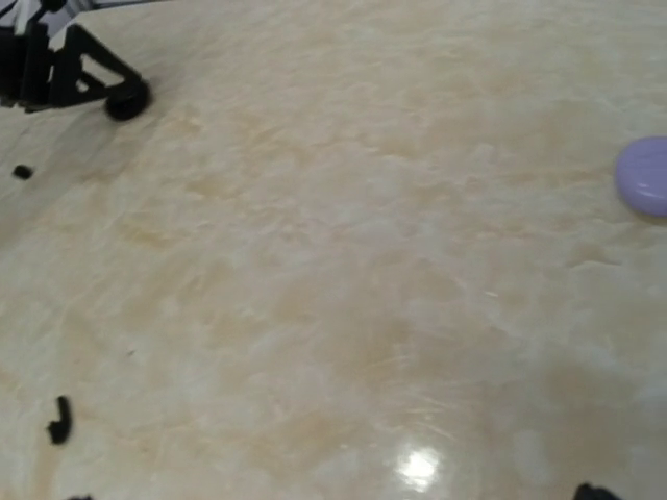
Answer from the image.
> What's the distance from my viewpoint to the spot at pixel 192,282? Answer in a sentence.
By my estimate, the spot at pixel 192,282 is 33.3 cm from the camera.
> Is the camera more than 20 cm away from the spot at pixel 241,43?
yes
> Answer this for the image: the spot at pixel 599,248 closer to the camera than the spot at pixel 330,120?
yes
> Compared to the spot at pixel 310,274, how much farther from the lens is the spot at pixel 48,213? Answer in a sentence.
The spot at pixel 48,213 is farther from the camera than the spot at pixel 310,274 by 13.1 cm.
